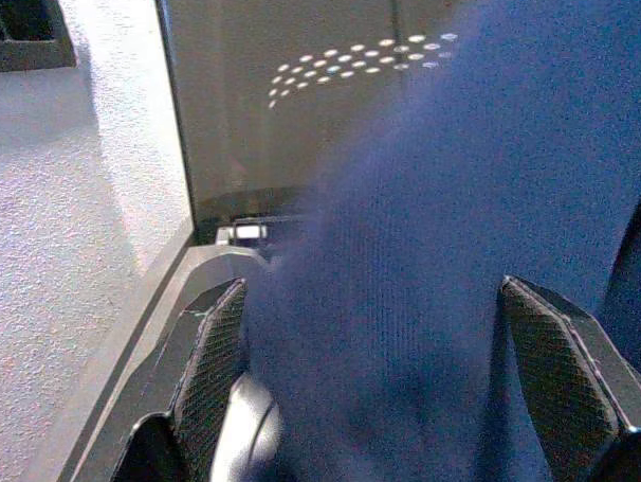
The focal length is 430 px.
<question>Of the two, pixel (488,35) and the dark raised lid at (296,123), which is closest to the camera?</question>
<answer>Pixel (488,35)</answer>
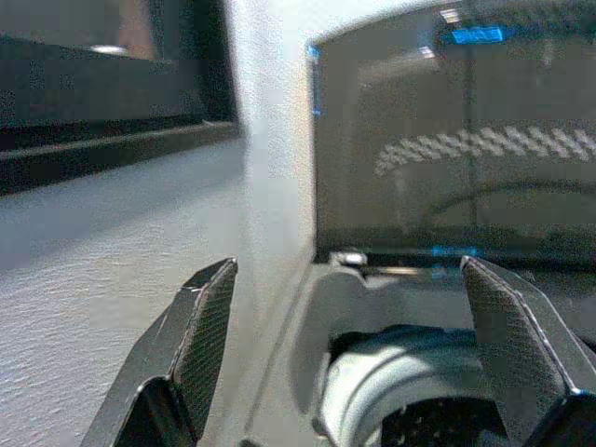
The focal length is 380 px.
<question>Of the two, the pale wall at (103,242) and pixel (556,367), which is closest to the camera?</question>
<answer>Pixel (556,367)</answer>
